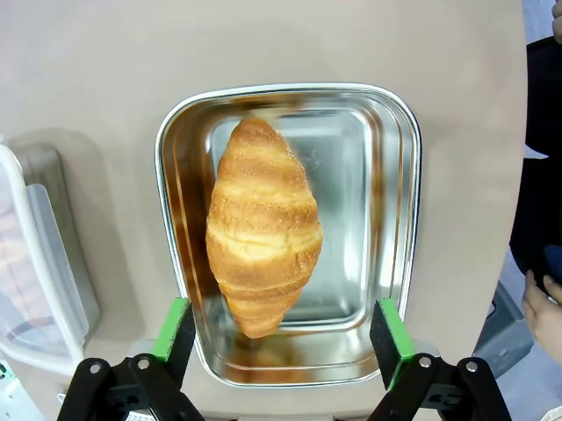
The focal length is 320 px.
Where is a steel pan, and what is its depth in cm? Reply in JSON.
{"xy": [347, 237], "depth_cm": 21.3}
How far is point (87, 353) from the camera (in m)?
0.270
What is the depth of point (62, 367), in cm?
19.5
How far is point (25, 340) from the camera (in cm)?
21.3
